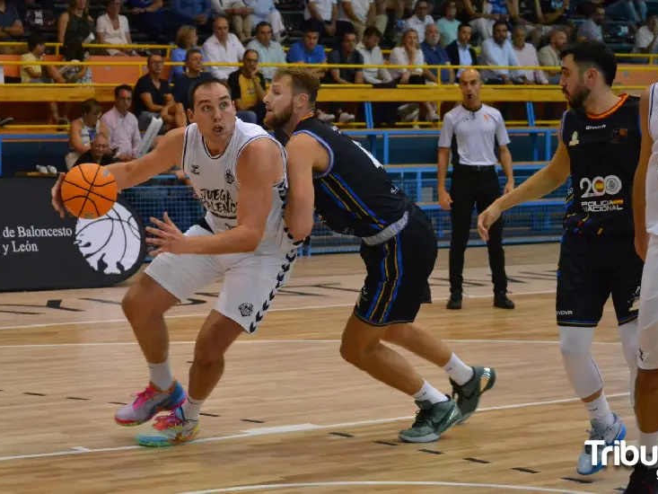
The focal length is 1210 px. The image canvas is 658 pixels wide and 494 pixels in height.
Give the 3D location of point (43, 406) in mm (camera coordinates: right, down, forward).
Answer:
(-1688, 942, 7096)

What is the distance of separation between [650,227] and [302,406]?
297cm

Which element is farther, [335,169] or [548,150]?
[548,150]

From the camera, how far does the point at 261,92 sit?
15976mm

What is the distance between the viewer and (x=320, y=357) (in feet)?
29.2

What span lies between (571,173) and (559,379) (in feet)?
8.27

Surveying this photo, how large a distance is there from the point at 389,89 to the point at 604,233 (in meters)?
12.8

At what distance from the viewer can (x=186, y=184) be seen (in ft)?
50.1

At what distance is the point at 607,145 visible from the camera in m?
5.64

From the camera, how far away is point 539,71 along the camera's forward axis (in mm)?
20602

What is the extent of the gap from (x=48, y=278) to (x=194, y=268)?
23.6ft

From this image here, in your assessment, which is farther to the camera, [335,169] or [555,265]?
[555,265]

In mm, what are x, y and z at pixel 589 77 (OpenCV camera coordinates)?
(1201, -781, 5595)

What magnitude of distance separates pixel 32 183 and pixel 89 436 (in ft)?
23.5

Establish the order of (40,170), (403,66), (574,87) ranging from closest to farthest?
(574,87) < (40,170) < (403,66)

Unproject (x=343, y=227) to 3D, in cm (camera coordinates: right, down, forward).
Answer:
(7, -10, 621)

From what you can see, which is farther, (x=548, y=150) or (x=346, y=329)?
(x=548, y=150)

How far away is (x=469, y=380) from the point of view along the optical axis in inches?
259

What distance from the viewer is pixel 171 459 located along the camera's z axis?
18.9 ft

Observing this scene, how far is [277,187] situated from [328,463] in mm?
1375

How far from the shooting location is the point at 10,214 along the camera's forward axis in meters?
12.8

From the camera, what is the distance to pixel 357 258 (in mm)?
16044

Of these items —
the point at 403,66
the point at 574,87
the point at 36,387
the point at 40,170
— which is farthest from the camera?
the point at 403,66
